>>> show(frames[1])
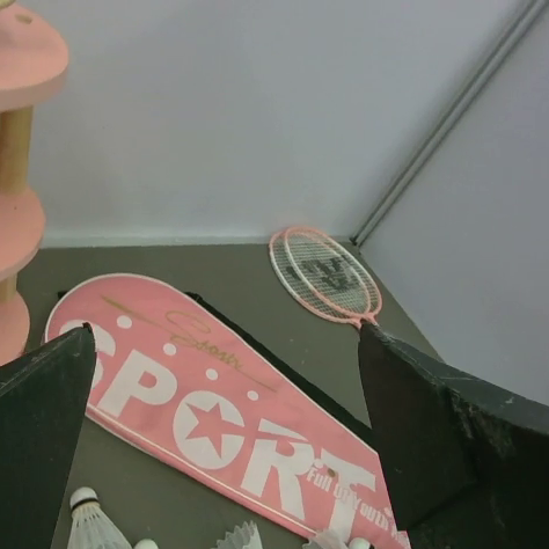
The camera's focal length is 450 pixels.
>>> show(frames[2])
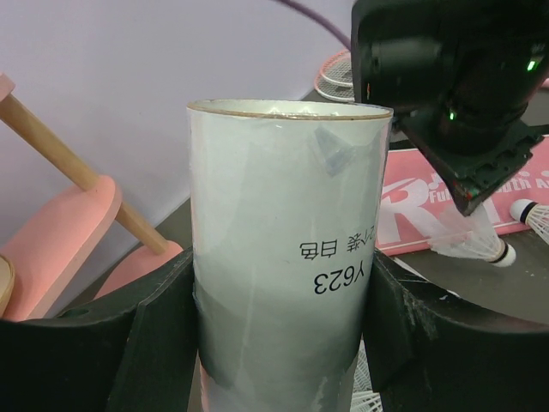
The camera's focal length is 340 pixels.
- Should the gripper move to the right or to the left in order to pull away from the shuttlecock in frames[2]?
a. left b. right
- a
